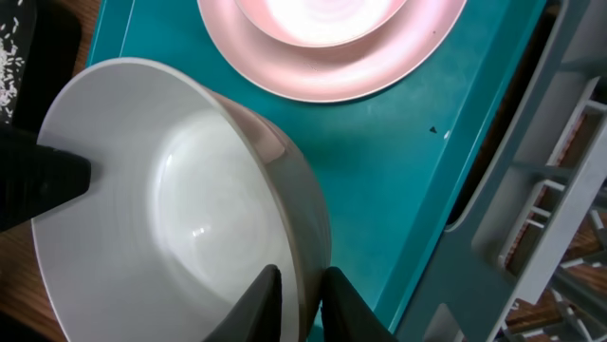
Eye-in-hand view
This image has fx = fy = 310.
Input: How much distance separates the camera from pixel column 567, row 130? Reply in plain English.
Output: Pixel column 567, row 130 sits about 14.5 cm away.
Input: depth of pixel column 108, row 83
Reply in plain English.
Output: The camera is 9.8 cm from pixel column 108, row 83.
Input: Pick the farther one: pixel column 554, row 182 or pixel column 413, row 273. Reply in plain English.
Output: The more distant is pixel column 413, row 273.
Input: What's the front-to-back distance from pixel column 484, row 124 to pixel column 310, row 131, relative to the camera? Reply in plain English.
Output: Pixel column 310, row 131 sits 3.7 cm further back.
